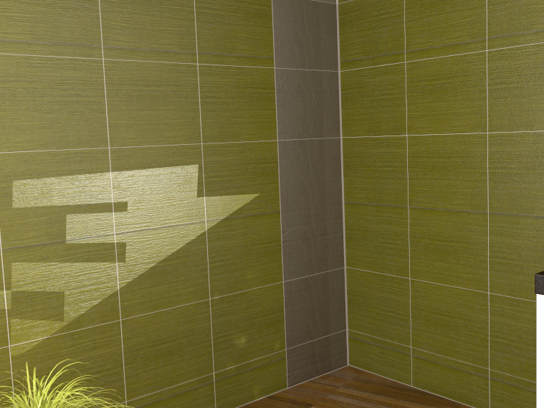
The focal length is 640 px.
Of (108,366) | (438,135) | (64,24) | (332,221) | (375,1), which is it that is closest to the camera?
(64,24)

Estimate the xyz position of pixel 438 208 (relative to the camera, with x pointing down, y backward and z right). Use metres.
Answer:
(0.02, -3.51, 0.93)

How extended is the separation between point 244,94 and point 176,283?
1096 millimetres

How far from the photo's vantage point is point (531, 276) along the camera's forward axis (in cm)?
312

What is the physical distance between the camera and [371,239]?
154 inches

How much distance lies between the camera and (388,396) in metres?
3.66

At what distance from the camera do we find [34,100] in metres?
2.81

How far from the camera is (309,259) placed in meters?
3.91

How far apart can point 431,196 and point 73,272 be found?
1.93 m

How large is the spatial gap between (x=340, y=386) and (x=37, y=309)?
6.11 feet

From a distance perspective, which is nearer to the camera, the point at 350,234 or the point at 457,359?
the point at 457,359

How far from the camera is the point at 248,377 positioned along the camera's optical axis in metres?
3.66

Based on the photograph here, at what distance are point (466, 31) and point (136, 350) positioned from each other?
2340 mm

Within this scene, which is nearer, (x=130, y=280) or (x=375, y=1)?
(x=130, y=280)

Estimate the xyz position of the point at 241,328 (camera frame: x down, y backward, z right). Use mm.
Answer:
(706, -3610, -170)

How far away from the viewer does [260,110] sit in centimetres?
361

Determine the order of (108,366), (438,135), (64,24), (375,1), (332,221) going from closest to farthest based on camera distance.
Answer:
(64,24) < (108,366) < (438,135) < (375,1) < (332,221)

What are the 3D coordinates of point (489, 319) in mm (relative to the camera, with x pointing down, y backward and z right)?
(609, -3324, 1150)

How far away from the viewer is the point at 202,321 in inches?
135

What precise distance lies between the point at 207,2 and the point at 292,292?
5.66ft

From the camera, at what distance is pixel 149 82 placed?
3.16 m

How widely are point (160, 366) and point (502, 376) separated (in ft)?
5.84

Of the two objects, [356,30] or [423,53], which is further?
[356,30]
